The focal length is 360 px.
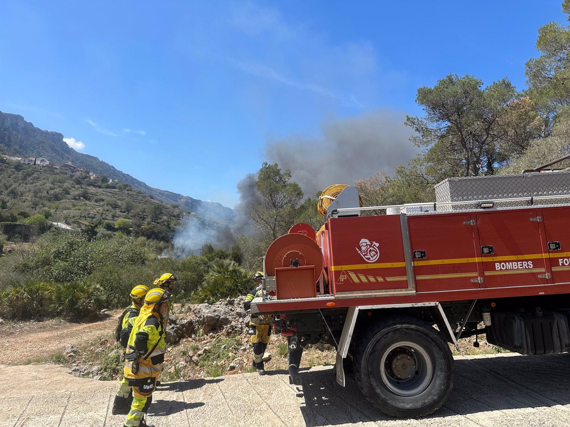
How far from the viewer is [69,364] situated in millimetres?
10039

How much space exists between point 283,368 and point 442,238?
4325mm

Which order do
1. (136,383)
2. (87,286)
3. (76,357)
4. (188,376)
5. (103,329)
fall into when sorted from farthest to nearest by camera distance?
(87,286) → (103,329) → (76,357) → (188,376) → (136,383)

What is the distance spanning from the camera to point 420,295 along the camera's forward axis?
4.18m

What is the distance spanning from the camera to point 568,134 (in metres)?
14.8

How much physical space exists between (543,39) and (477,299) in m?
19.8

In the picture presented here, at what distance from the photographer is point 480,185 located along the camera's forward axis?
16.5ft

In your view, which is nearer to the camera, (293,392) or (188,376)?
(293,392)

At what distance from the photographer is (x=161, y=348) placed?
13.7 feet

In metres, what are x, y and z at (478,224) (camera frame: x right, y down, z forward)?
(2.32, 0.13, 4.31)

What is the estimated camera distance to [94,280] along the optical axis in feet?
64.1

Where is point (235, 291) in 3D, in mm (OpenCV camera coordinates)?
(-1948, 3113, 14250)

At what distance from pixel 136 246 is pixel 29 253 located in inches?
268

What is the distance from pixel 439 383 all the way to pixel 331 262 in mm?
1847

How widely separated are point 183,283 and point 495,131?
18948 mm

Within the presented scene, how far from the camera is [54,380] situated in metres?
6.65

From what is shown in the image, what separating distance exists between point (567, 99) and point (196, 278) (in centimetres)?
2096

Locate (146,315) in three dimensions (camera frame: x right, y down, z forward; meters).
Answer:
(-1.61, 1.19, 4.19)

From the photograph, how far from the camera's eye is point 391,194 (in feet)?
68.8

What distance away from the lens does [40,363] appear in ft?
31.7

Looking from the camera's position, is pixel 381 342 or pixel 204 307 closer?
pixel 381 342

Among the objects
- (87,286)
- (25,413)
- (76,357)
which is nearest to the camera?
(25,413)

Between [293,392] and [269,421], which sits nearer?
[269,421]
